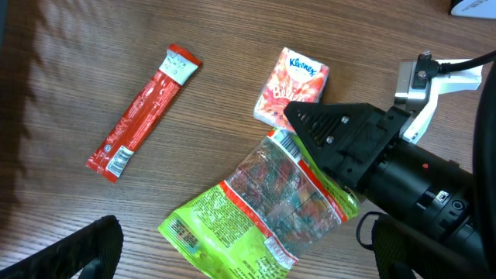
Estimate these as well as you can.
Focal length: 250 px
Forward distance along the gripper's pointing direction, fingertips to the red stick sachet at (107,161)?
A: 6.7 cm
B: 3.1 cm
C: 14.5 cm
C
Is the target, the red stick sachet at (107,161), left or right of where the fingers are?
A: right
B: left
B
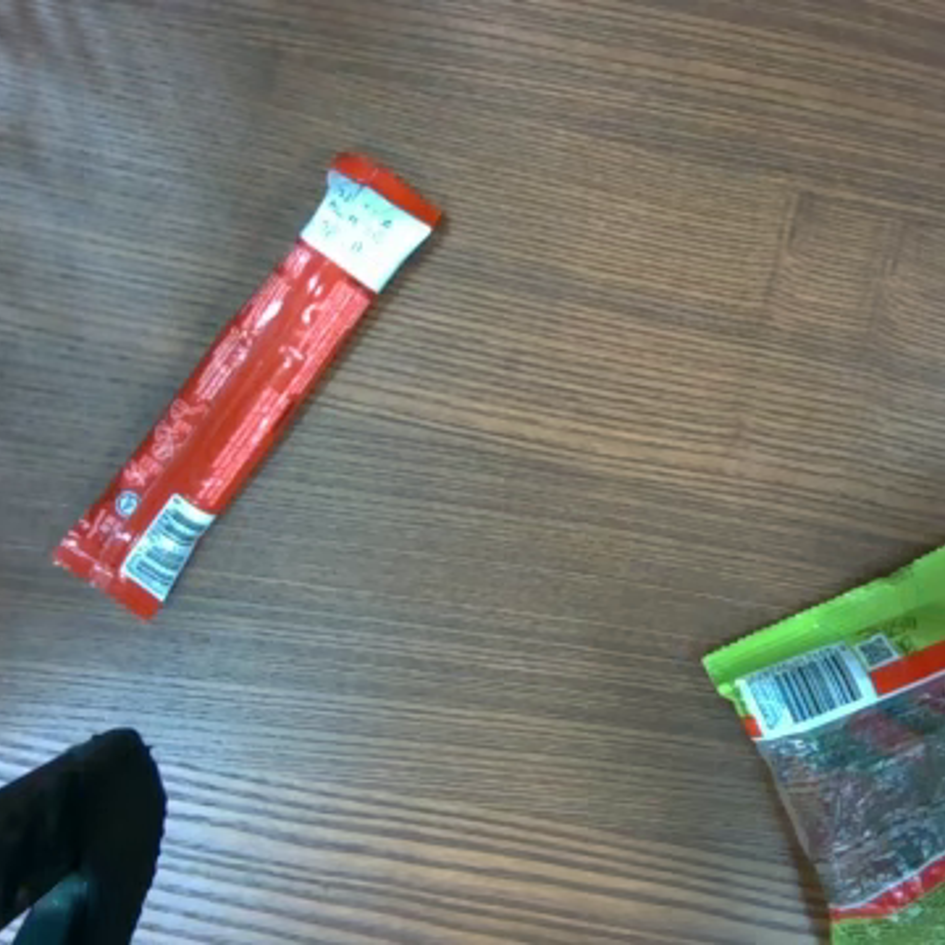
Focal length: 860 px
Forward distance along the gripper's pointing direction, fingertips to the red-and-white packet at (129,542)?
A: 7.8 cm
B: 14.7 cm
B
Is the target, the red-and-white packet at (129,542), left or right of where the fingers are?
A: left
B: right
A
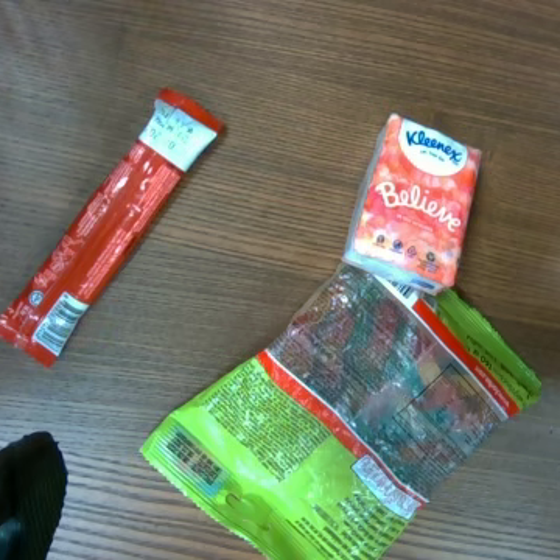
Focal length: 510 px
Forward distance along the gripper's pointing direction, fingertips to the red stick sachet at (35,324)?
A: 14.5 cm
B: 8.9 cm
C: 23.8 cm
A
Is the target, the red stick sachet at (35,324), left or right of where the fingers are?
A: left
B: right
A
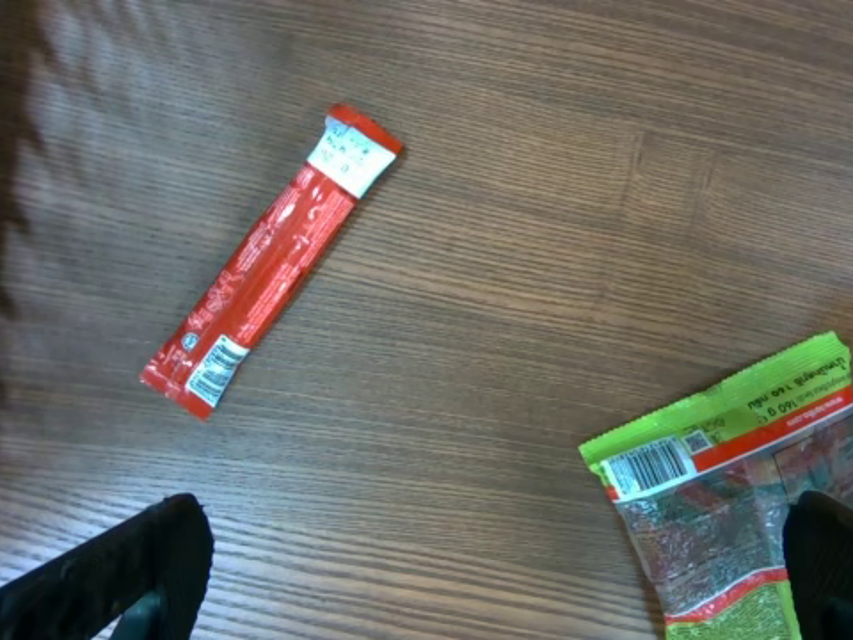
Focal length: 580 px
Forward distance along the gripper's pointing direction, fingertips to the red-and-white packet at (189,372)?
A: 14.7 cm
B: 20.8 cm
A
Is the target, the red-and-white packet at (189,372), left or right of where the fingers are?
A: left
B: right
A
